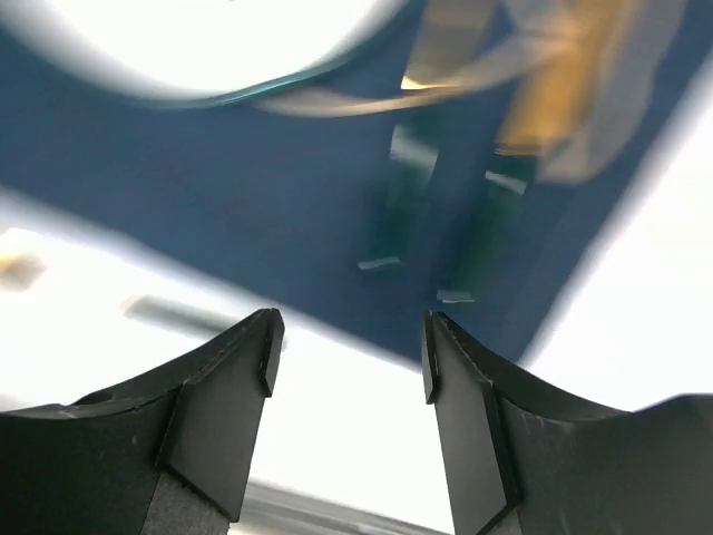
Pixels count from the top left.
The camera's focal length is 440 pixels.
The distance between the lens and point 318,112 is 18.8 centimetres.
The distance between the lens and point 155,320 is 23.8 centimetres.
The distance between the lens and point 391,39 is 17.6 centimetres.
